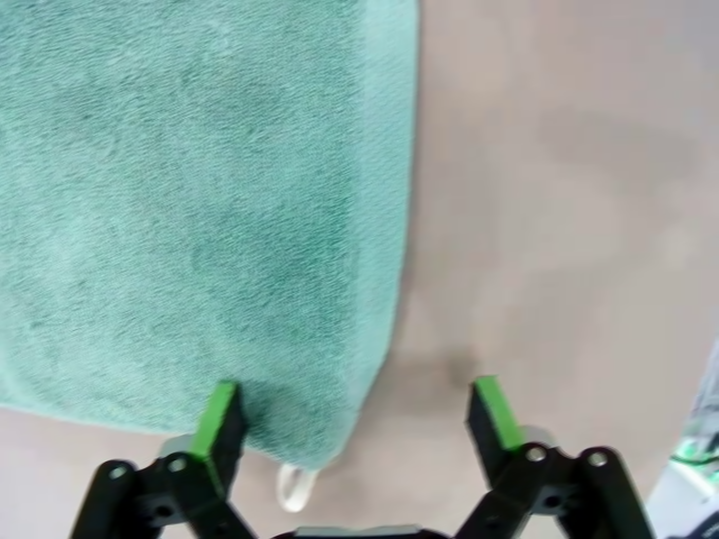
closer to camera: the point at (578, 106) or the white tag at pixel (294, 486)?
Closer: the point at (578, 106)
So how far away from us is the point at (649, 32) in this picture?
118 millimetres or so.
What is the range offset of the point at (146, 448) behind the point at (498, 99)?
Depth difference is 26 millimetres.
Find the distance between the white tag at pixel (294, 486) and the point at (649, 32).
roughly 251 millimetres
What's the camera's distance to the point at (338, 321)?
Depth: 139 millimetres.
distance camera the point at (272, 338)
The point at (272, 338) sits about 139 millimetres away.
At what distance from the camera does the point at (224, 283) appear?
133 millimetres from the camera.
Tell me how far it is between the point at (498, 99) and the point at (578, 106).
Estimated: 33 millimetres.
